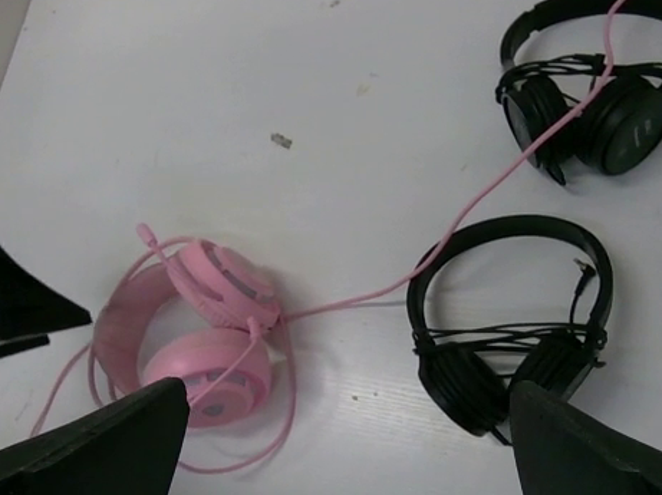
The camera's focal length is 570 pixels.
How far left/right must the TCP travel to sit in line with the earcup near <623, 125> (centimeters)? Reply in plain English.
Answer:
In the left-right direction, the earcup near <623, 125> is displaced from the claw by 18.2 centimeters to the right.
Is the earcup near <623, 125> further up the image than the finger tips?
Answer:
Yes.
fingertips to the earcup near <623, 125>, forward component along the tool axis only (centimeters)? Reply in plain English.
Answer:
The axial distance from the jaws to the earcup near <623, 125> is 27.4 centimeters.
